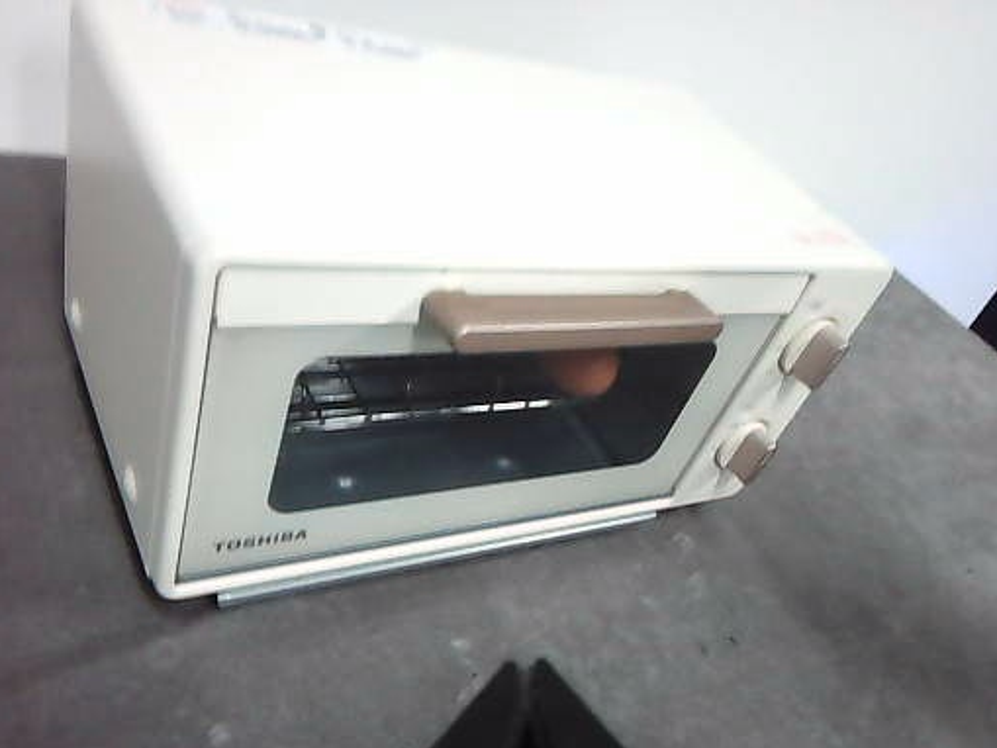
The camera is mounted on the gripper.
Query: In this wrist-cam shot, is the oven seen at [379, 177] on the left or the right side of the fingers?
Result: left
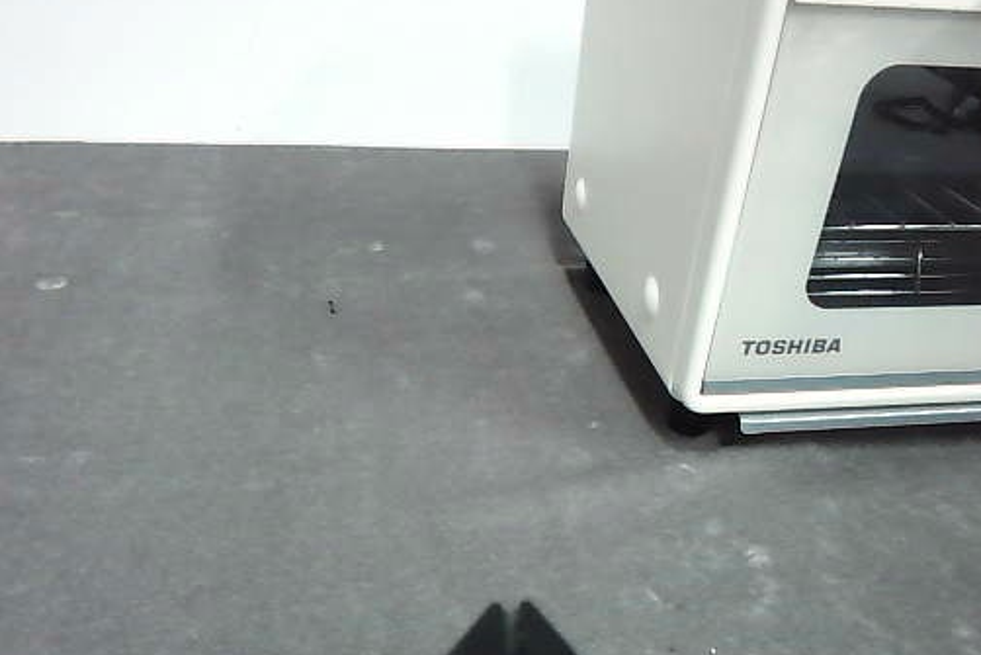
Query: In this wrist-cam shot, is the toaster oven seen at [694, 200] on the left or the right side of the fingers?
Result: right
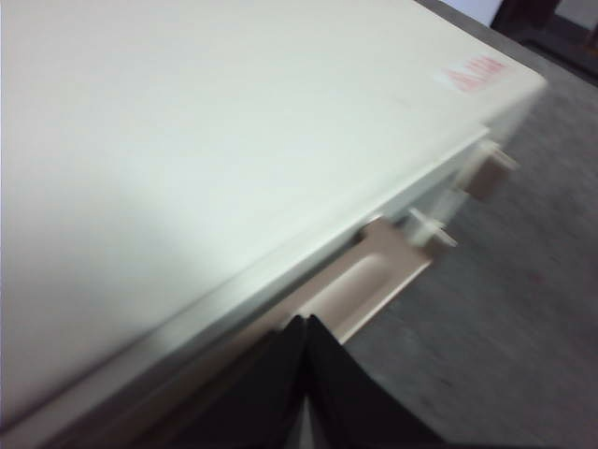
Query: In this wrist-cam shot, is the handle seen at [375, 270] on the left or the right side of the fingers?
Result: right
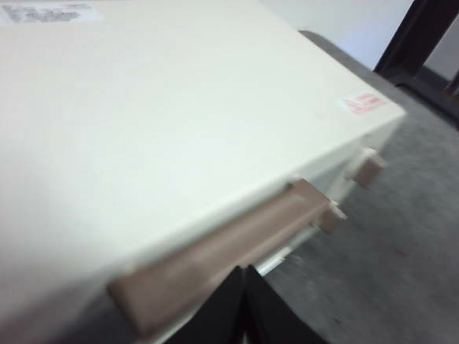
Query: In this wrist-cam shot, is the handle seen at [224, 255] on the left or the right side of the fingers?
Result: left
